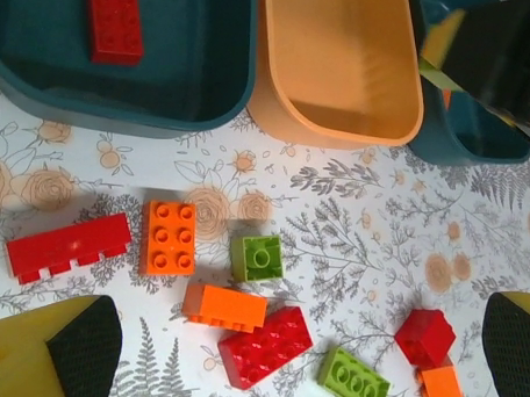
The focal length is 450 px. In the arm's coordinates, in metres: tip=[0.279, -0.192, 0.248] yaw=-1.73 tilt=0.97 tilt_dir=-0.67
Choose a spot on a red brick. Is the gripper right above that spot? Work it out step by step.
Red brick: pixel (114, 14)
Where the gripper would land: (76, 315)
Offset right in the picture ≈ -0.009 m, ignoring height (the point only appears right of the landing spot because of the viewpoint)
Offset up in the picture ≈ 0.196 m
Picture right, in the arm's axes = (cos(yaw), sin(yaw)) = (cos(-1.73), sin(-1.73)) = (-0.159, -0.987)
Picture up, in the arm's axes = (-sin(yaw), cos(yaw)) = (0.987, -0.159)
Move = offset right * picture right + offset up * picture up = -0.009 * (-0.159, -0.987) + 0.196 * (0.987, -0.159) = (0.195, -0.022) m
Goal = tip + move = (0.279, -0.192) + (0.195, -0.022) = (0.474, -0.214) m
Distance to move = sqrt(0.195^2 + (-0.022)^2) = 0.196 m
Lined up (within 0.02 m)? 0.196 >= 0.02, so no
